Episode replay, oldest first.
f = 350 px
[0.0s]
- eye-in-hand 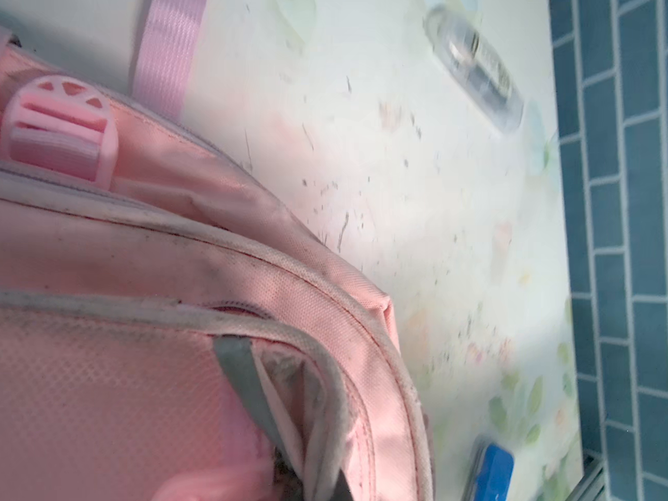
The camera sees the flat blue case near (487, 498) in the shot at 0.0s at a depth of 34.5 centimeters.
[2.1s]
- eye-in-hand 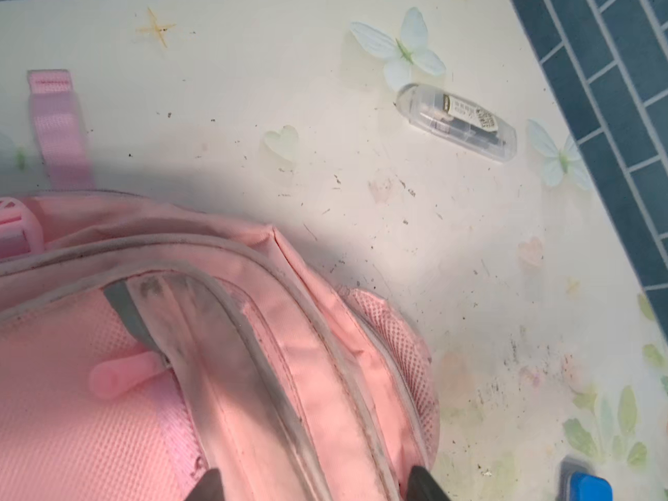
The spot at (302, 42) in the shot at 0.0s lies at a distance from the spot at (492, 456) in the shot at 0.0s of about 40.1 centimeters.
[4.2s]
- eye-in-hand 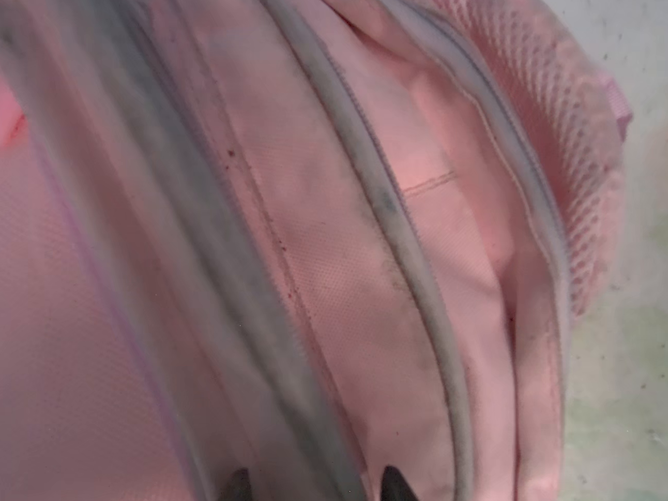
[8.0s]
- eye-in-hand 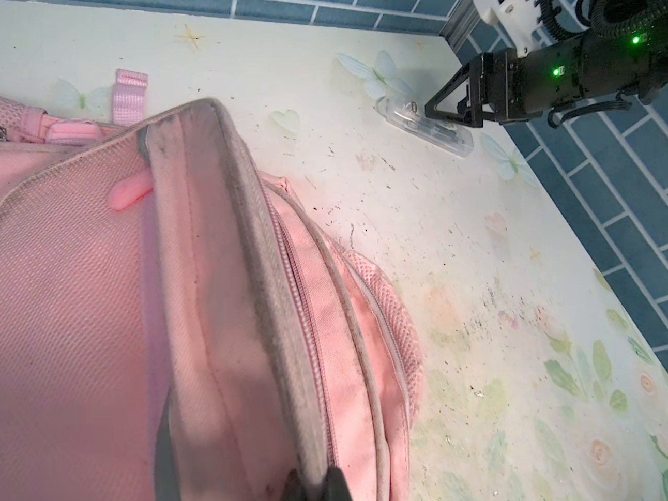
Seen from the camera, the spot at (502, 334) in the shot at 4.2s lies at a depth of 10.8 centimeters.
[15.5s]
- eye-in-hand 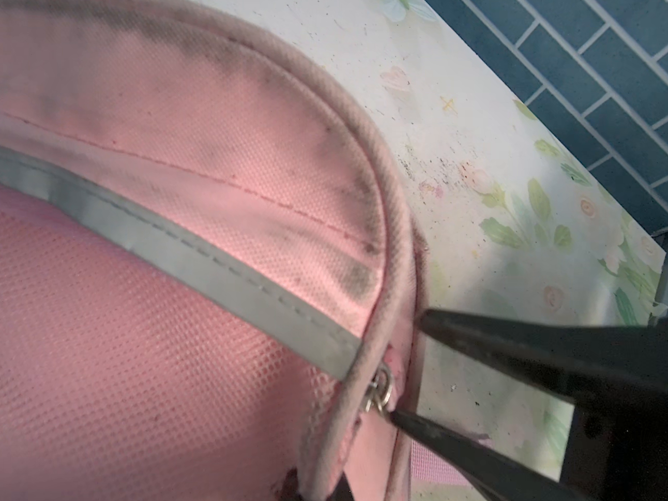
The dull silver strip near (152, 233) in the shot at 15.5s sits 7.3 centimeters from the camera.
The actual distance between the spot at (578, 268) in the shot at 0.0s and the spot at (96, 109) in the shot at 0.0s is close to 63.2 centimeters.
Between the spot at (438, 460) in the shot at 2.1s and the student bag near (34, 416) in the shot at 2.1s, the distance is 29.7 centimeters.
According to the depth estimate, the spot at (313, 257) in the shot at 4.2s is 9.9 centimeters from the camera.
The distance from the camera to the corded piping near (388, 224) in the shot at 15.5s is 7.6 centimeters.
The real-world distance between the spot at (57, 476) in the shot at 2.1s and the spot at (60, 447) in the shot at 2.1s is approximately 1.1 centimeters.
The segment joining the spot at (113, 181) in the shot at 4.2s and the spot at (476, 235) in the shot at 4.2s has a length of 10.5 centimeters.
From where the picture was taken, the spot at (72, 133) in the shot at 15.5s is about 9.0 centimeters away.
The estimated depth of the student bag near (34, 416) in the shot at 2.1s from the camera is 13.5 centimeters.
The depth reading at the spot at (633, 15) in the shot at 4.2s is 18.1 centimeters.
